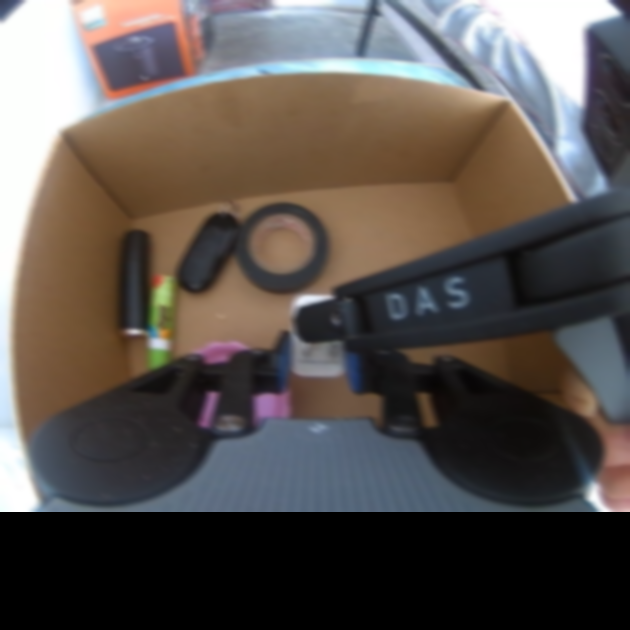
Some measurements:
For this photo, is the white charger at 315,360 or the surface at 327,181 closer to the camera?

the white charger at 315,360

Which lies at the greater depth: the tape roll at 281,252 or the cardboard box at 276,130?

the tape roll

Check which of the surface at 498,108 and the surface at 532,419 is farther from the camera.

the surface at 498,108

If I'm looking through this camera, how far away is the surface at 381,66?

32.8 cm

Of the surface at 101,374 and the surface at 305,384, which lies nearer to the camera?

the surface at 101,374

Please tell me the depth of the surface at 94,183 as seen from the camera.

14.6 cm

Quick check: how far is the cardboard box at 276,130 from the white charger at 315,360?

13.8 cm

